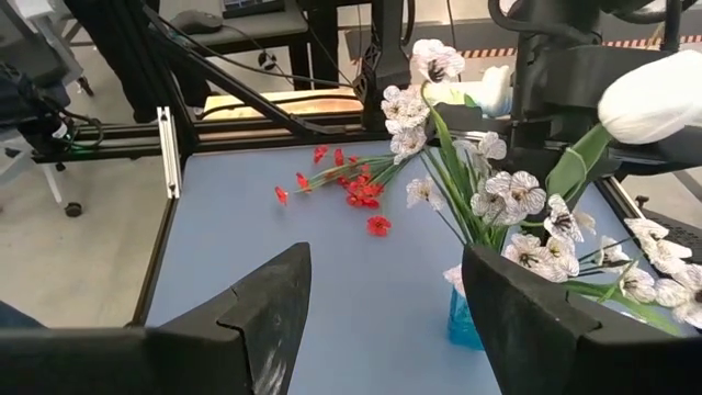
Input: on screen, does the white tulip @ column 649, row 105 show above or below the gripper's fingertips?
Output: In the picture, the white tulip @ column 649, row 105 is above the gripper's fingertips.
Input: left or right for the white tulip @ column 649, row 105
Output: Should be right.
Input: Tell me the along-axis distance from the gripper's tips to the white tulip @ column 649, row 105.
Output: Around 0.079 m to go.
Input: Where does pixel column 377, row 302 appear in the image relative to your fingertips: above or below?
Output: In the image, pixel column 377, row 302 is below the fingertips.
